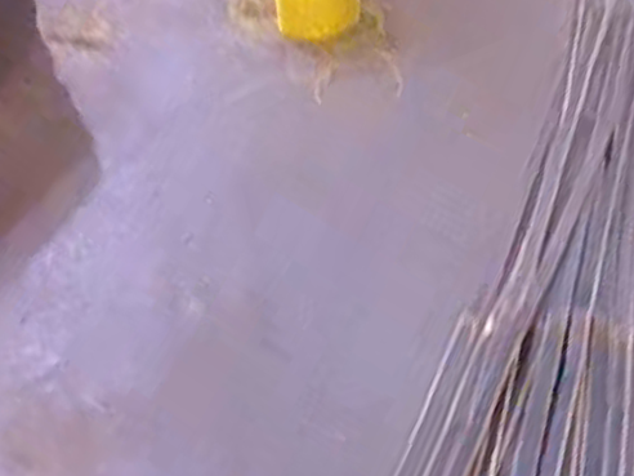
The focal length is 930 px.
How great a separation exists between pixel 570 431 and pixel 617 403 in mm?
47

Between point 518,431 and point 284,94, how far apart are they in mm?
537

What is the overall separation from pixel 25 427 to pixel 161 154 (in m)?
0.353

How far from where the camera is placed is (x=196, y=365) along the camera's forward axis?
711 mm

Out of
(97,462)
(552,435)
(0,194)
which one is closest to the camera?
(552,435)

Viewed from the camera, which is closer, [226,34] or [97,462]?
[97,462]

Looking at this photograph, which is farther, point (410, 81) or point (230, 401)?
point (410, 81)

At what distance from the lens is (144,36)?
45.35 inches

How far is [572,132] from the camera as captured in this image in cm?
87.3

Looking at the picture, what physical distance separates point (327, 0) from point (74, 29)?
0.320m

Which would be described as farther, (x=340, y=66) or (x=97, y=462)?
(x=340, y=66)

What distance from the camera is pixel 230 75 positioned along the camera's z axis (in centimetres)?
106.3

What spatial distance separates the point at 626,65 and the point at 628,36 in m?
0.065

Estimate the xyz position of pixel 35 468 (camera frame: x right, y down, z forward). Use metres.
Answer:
(-0.196, 0.161, 0.658)

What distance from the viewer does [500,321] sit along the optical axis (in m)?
0.690

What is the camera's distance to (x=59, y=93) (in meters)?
1.036

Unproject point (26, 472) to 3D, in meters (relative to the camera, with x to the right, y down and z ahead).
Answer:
(-0.202, 0.163, 0.657)

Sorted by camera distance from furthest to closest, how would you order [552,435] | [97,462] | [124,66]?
[124,66], [97,462], [552,435]

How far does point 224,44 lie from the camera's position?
111.6 cm

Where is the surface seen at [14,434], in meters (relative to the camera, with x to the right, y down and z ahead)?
(-0.218, 0.141, 0.680)

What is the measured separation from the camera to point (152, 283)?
0.791 metres

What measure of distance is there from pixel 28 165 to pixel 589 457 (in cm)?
68.4

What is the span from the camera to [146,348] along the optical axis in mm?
733
